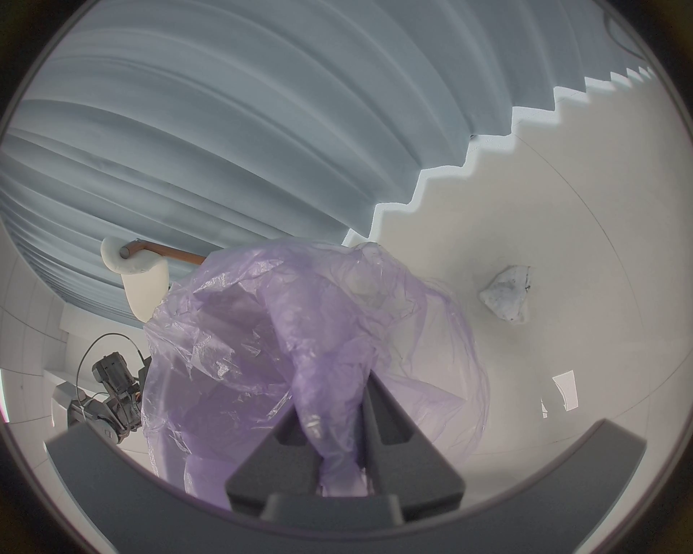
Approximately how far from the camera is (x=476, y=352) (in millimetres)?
338

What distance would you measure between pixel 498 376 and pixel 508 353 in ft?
0.17

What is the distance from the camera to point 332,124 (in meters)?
0.35

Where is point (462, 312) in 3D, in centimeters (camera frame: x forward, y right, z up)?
(39.1, 27.3, -8.1)

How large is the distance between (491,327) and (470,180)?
397 mm

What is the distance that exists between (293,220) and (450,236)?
513 millimetres

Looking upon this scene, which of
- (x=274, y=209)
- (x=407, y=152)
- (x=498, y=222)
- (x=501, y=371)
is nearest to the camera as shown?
(x=501, y=371)

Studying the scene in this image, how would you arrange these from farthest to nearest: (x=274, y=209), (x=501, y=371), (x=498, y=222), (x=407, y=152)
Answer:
(x=274, y=209) > (x=407, y=152) > (x=498, y=222) > (x=501, y=371)

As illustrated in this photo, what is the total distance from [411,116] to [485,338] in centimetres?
57.5

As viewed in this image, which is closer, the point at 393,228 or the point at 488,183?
the point at 488,183

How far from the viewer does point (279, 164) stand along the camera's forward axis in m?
0.42

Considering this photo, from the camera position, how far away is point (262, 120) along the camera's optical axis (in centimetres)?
36.3

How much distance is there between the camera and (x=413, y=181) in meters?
0.53

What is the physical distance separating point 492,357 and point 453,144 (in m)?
0.56

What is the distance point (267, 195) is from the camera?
549 millimetres

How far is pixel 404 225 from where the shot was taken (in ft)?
1.92

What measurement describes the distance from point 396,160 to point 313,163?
23.7 cm

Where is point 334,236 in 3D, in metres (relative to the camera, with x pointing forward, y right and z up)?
(0.753, -0.050, 0.169)

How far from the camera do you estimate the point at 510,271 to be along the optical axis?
317 millimetres

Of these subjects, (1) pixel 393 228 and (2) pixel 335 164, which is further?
(1) pixel 393 228

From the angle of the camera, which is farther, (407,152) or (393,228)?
(393,228)

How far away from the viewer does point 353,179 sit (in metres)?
0.55

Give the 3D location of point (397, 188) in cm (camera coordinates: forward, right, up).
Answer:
(53.5, 16.0, 27.5)
